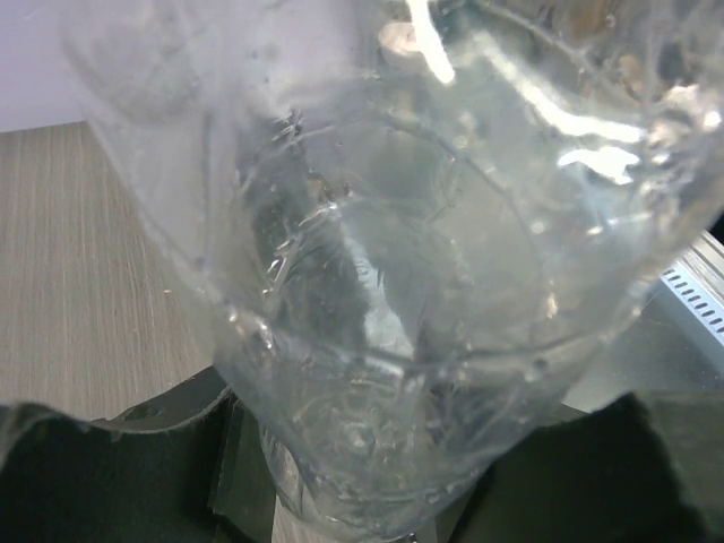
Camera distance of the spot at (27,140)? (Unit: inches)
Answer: Approx. 24.4 inches
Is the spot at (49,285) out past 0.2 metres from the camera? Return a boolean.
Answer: True
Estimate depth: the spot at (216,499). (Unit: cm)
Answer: Approx. 7.1 centimetres
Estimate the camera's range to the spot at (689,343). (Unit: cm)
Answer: Approx. 49.2 centimetres
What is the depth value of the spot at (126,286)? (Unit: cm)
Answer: Approx. 48.7 centimetres
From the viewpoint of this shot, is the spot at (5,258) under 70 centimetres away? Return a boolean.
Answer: True
